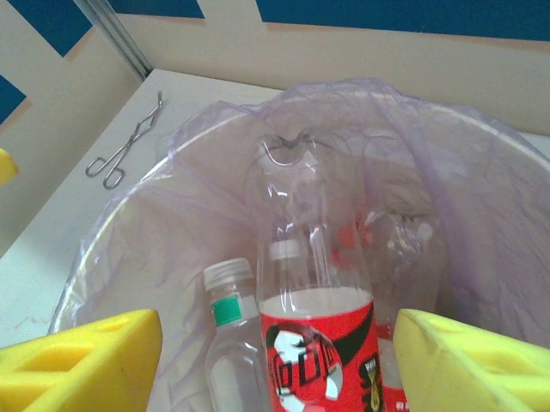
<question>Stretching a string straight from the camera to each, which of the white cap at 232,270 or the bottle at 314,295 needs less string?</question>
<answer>the bottle</answer>
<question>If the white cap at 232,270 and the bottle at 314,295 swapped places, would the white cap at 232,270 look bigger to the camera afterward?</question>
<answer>yes</answer>
